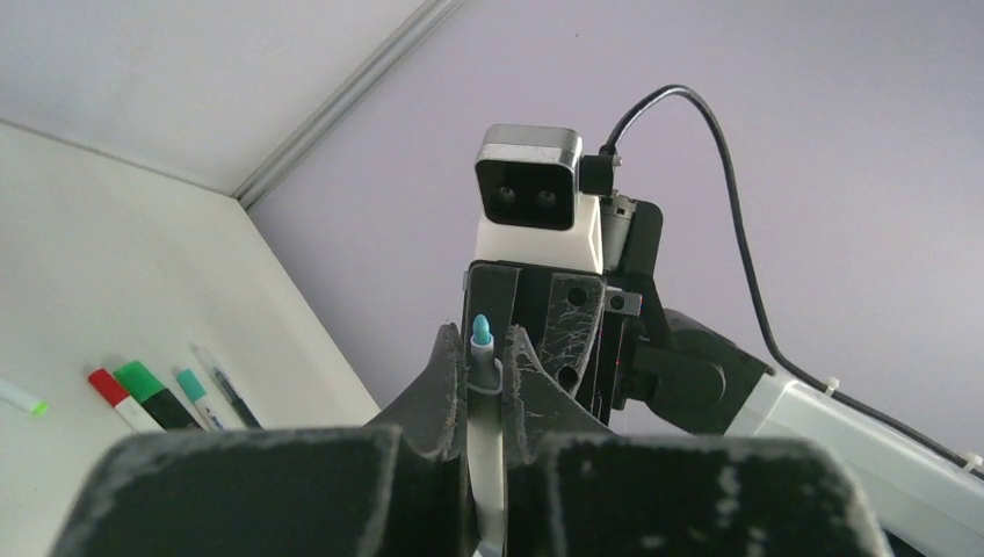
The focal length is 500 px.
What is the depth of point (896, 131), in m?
0.630
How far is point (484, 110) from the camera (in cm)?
75.2
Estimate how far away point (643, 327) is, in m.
0.284
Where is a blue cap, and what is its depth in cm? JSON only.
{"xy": [189, 383], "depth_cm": 43.9}
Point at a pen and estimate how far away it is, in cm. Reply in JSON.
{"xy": [200, 351], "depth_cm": 48.6}
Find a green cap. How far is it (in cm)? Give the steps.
Location: (135, 376)
Edge pixels: (124, 365), (151, 395)
Size in pixels = √((151 - 124)² + (395 - 365)²) = 40 px
Physical size ≈ 3.2 cm
Distance from the camera = focal length × physical size / size in pixels = 500 × 3.2 / 40 = 40.0 cm
